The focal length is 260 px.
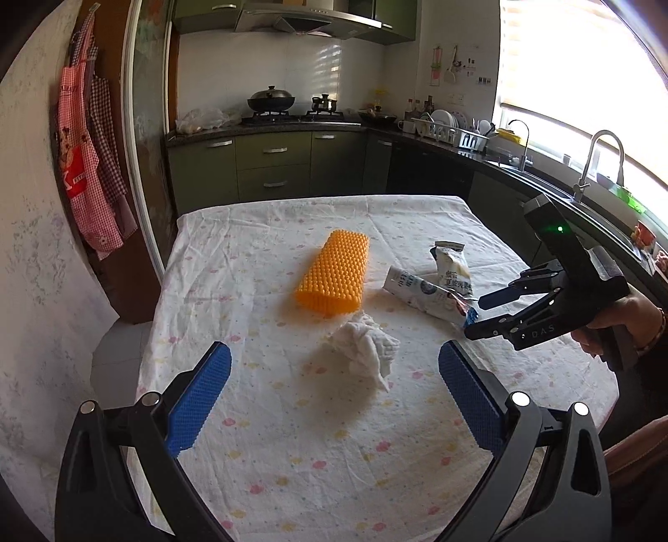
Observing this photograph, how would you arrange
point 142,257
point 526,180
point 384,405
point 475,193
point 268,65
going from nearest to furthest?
point 384,405
point 526,180
point 142,257
point 475,193
point 268,65

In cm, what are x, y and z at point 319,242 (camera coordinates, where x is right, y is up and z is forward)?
(-1.8, 4.9, 38.6)

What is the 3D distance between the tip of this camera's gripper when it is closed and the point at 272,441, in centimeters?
10.3

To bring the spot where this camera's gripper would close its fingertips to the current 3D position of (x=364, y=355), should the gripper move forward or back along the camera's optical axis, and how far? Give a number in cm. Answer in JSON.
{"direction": "forward", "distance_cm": 6.0}

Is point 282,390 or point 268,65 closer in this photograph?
point 282,390

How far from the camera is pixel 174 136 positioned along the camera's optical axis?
1142mm

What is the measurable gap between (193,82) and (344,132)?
117.7 centimetres

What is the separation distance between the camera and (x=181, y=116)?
1347mm

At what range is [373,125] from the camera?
1.583m

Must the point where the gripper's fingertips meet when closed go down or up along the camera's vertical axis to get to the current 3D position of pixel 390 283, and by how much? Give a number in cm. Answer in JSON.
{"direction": "up", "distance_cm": 2.5}

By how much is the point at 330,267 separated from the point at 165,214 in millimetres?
1244

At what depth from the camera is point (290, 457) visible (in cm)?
14.9

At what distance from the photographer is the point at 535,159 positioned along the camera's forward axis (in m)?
0.993

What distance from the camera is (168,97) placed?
1.112 m

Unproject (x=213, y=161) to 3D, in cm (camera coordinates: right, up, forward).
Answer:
(-67.2, 64.9, 124.8)

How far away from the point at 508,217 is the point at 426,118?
3.057ft

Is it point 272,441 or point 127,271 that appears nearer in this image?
point 272,441

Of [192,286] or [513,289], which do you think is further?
[192,286]

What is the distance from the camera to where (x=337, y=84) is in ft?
5.477

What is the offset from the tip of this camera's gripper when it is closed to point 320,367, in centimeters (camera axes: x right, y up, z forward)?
(-0.9, -4.7, 8.5)

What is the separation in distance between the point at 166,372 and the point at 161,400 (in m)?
0.168

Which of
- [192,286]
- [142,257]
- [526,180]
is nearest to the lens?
[192,286]

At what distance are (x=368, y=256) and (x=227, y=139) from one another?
4.245 ft

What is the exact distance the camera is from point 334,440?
0.536 feet

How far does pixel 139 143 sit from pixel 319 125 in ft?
3.399

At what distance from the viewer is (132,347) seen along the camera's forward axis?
923 millimetres

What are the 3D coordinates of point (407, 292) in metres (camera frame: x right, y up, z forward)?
(0.085, -0.019, 0.280)
